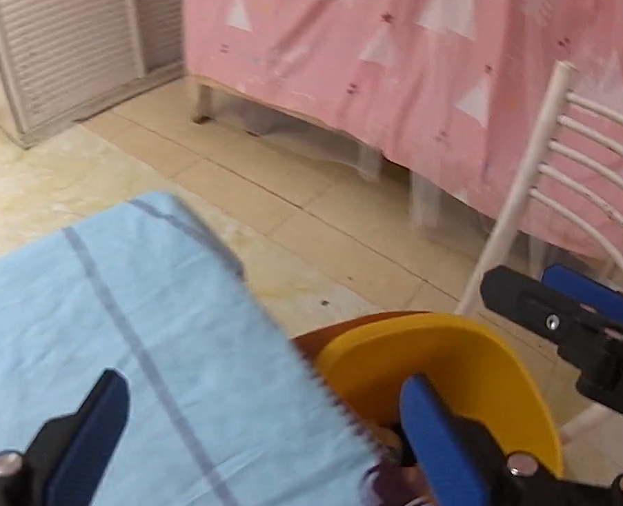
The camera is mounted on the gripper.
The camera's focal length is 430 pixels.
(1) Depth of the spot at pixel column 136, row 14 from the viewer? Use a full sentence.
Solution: The camera depth at the spot at pixel column 136, row 14 is 181.2 cm.
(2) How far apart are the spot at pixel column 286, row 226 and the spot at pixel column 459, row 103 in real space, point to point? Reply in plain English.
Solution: Straight-line distance, the spot at pixel column 286, row 226 to the spot at pixel column 459, row 103: 68.3 cm.
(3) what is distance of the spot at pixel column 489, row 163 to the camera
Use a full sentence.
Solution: The spot at pixel column 489, row 163 appears at a camera distance of 115.8 cm.
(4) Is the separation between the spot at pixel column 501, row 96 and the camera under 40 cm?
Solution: no
